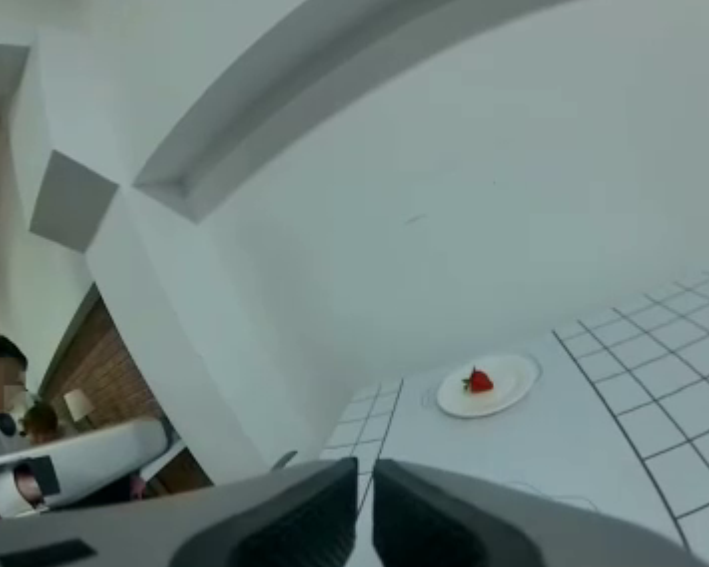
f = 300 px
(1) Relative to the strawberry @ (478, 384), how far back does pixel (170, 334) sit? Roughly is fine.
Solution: about 33 centimeters
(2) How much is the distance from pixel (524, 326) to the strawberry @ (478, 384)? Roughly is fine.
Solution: about 25 centimeters
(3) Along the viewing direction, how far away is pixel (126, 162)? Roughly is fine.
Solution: about 69 centimeters
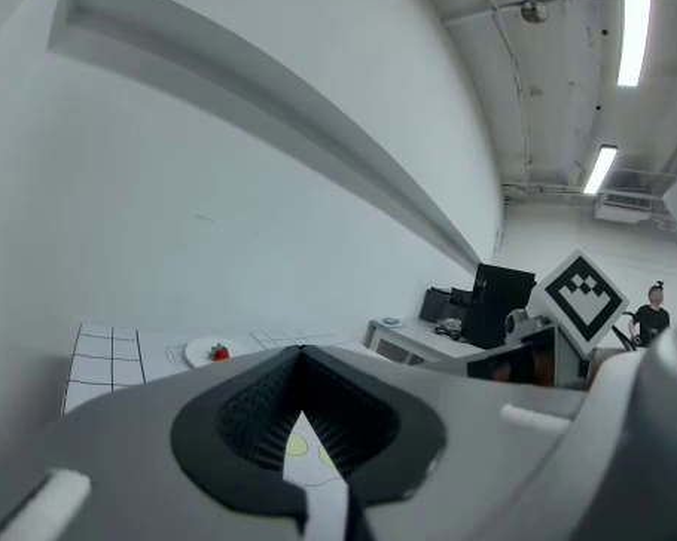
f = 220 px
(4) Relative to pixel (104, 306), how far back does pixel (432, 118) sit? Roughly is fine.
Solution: about 65 centimeters
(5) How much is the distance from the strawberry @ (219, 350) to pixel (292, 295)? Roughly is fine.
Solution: about 40 centimeters
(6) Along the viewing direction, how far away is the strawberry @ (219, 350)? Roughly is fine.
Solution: about 42 centimeters
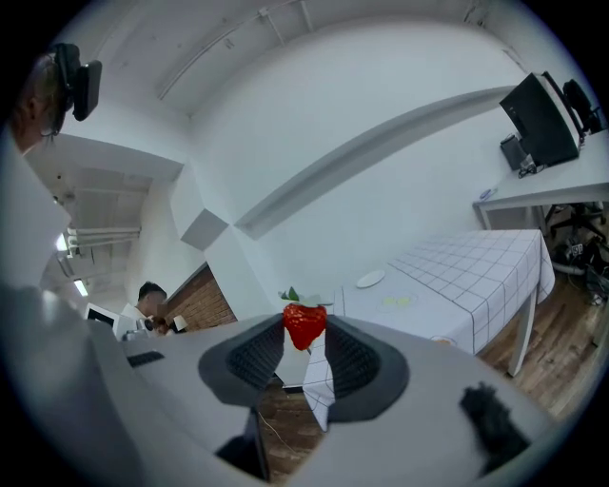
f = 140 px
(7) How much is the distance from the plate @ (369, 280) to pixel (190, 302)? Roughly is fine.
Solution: about 207 centimeters
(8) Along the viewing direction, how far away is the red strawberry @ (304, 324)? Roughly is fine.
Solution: about 10 centimeters
